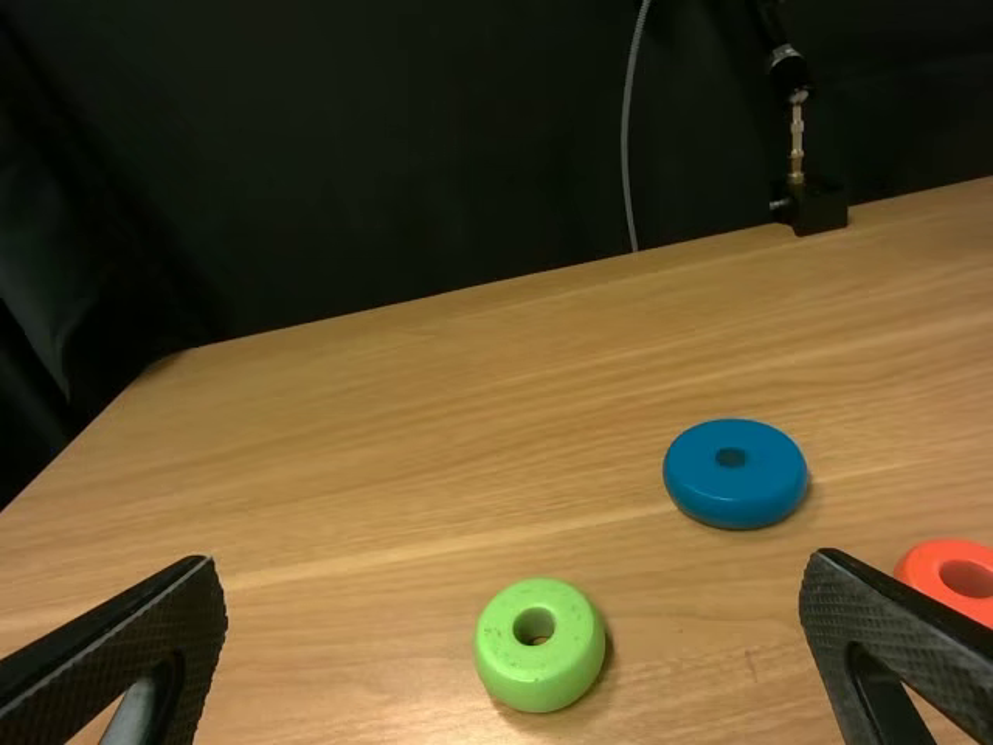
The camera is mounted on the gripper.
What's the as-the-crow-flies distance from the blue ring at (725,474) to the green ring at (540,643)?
4.6 inches
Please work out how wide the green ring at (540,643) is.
1.9 inches
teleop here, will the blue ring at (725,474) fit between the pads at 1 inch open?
No
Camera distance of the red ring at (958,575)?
8.8 inches
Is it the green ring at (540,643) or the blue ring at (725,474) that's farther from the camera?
The blue ring
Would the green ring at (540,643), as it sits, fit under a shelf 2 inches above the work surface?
Yes
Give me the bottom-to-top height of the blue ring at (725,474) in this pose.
0.8 inches
